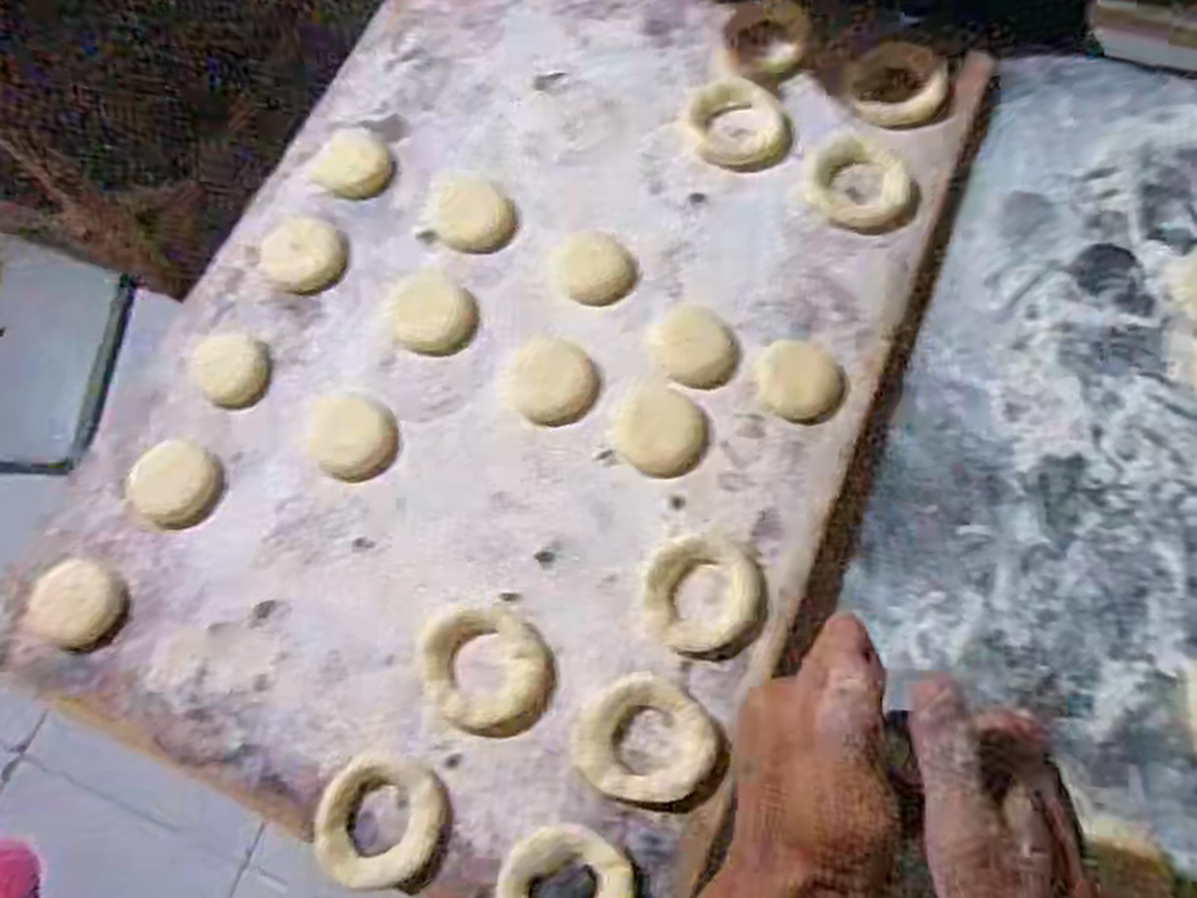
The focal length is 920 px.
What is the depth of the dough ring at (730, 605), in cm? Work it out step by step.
Edge pixels: (642, 596), (766, 596)
Actual size ≈ 6.6 cm
Size in the image = 766 − 642 = 124 px
Depth = focal length × actual size / size in the image = 920 × 6.6 / 124 = 49.0 cm
